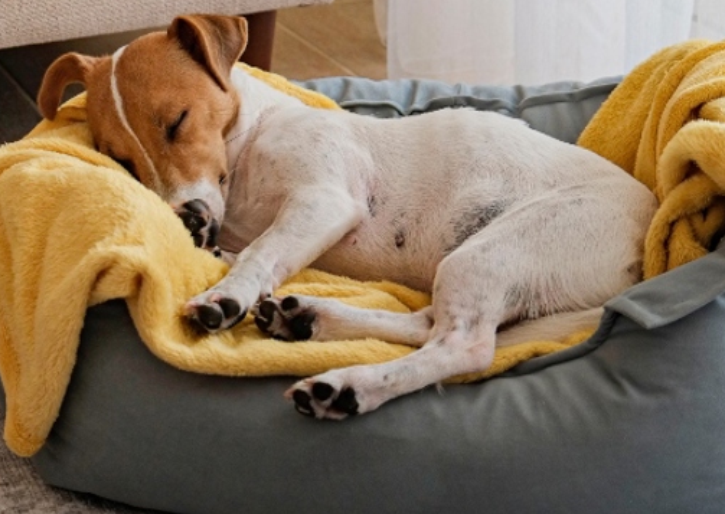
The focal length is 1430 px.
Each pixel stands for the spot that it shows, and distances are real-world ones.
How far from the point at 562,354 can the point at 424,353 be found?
8.0 inches

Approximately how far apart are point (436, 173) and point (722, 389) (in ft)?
2.31

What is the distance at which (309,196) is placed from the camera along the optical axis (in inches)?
94.1

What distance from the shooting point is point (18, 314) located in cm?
221

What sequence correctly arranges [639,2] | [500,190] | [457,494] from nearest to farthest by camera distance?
[457,494]
[500,190]
[639,2]

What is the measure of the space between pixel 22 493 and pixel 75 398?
18 centimetres

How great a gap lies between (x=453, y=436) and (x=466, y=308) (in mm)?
262

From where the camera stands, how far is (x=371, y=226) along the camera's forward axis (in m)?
2.47

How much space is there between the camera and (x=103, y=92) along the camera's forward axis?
98.9 inches

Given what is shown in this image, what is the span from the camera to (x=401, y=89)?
3080 millimetres

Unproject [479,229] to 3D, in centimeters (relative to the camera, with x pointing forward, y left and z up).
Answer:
(239, -19, 5)

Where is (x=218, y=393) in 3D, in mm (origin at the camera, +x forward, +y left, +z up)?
(2033, 204, -194)

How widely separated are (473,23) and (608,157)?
1.30 metres

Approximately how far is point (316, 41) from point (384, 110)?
1503 mm

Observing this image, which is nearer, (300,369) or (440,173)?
(300,369)

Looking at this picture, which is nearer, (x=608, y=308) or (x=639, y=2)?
(x=608, y=308)

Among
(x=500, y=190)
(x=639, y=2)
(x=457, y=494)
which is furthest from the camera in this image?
(x=639, y=2)

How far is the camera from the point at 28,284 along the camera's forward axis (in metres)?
2.23

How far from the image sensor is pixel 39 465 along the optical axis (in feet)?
7.11

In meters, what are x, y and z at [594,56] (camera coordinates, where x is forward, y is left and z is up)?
(3.59, -0.59, 0.51)

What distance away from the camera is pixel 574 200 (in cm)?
230

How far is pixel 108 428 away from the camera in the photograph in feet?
6.77

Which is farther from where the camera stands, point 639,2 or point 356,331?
point 639,2
